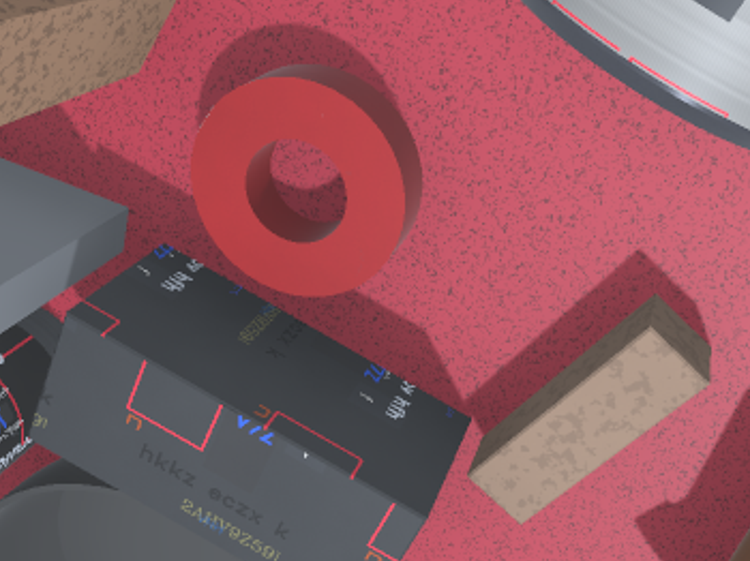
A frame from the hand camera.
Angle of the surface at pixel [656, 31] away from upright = 85°
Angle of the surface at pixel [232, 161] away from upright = 90°
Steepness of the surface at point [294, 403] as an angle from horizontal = 90°
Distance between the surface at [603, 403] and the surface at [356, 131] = 4.2 in
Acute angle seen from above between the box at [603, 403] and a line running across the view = 50°
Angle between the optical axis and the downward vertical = 30°
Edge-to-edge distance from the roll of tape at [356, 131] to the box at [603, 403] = 2.6 in
